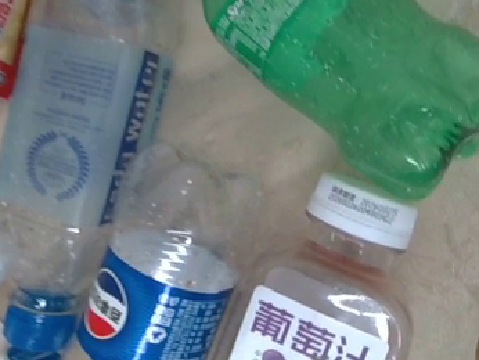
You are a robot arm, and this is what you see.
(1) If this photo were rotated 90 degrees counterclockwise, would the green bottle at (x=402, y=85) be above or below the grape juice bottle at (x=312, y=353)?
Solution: above
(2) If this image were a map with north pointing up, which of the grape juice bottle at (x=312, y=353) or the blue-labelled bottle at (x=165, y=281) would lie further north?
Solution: the blue-labelled bottle
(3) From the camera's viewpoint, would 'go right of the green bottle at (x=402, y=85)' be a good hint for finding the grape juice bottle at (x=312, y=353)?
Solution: no
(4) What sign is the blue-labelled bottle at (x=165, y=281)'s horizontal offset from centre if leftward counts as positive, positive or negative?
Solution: positive
